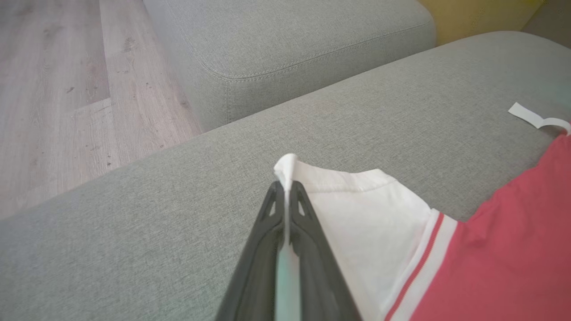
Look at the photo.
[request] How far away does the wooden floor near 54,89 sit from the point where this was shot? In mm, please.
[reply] 848
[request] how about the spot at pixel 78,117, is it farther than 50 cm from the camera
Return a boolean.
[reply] True
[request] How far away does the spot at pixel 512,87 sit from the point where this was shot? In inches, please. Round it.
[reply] 10
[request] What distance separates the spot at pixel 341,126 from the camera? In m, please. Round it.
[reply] 0.23
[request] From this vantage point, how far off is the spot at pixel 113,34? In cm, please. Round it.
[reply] 108
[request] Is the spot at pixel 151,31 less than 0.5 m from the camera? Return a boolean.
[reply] False
